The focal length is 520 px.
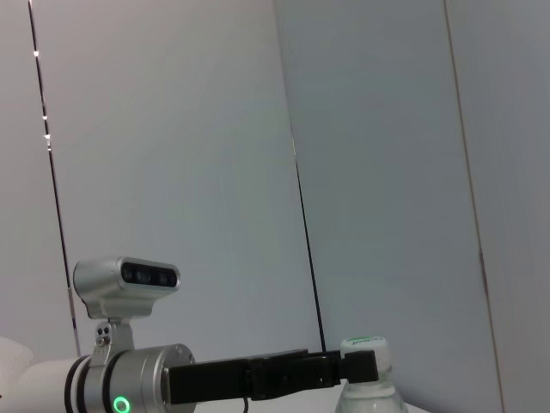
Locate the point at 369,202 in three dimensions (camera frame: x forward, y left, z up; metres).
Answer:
(0.756, -0.128, 0.007)

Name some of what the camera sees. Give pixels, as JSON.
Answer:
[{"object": "bottle", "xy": [369, 398]}]

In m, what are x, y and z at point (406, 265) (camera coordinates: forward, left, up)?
(0.699, -0.169, -0.077)

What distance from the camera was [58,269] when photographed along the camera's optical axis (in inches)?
29.48

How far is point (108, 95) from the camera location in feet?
2.59

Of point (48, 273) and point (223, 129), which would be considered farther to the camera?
point (223, 129)

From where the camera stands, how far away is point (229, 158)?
0.87 meters

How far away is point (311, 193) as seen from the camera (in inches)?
35.47

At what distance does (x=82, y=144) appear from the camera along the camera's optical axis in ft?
2.53

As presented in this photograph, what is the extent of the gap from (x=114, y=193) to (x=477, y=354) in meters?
0.54

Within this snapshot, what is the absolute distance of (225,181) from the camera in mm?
867

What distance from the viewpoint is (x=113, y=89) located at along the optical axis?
2.601 feet

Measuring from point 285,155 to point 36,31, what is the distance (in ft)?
1.40

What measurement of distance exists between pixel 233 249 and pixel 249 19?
0.40m

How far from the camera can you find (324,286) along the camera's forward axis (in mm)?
906

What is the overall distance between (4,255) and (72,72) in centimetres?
27.8

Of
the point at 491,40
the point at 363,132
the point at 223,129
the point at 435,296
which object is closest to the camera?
the point at 491,40

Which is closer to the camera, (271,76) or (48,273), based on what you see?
(48,273)
